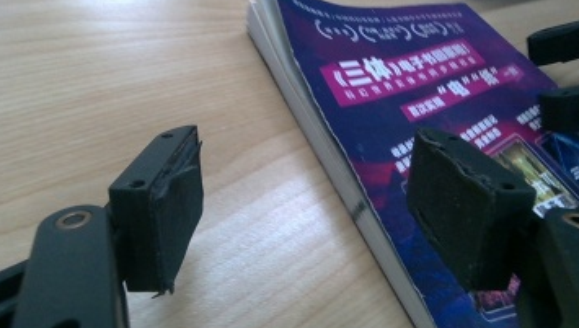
Estimate how far the spot at pixel (137, 0) lies from the spot at pixel (134, 59) in the physical scene. Use cm.
=> 5.1 cm
Is it the spot at pixel (134, 59) or the spot at pixel (393, 208) that's farther from the camera?
=> the spot at pixel (134, 59)
what depth is the spot at pixel (576, 61) at
Use cm.
=> 27.3 cm
Estimate the distance from the camera to the spot at pixel (194, 157). Use cm.
=> 9.9 cm
Is it the spot at pixel (488, 123) or the spot at pixel (553, 265) that's closer to the camera?
=> the spot at pixel (553, 265)
depth of the spot at pixel (137, 0)
Use cm.
=> 20.0 cm
How far are the spot at pixel (393, 208) and the spot at pixel (488, 123) from each other, in cm?
=> 9.1 cm
